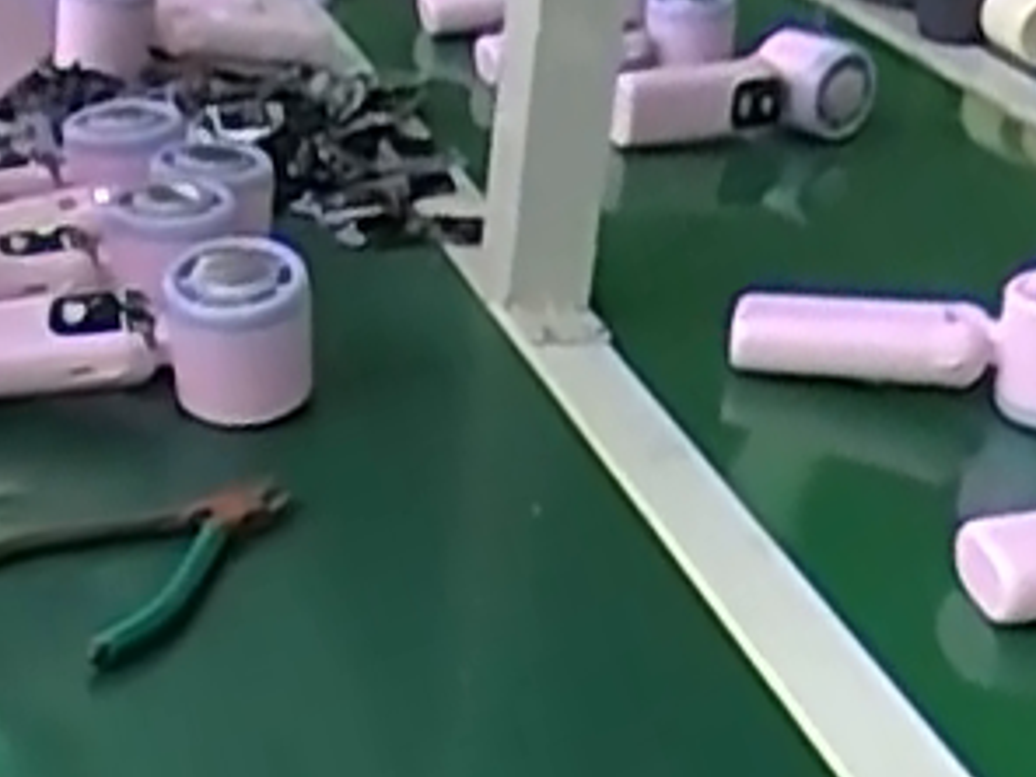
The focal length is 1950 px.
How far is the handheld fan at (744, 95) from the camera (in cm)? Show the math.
Endpoints: (615, 92), (876, 82)
Real size ≈ 15.3 cm
Size in the image = sqrt((876 - 615)^2 + (92 - 82)^2) = 261 px
Distance from the camera = focal length * real size / size in the image = 1950 * 15.3 / 261 = 114.3 cm
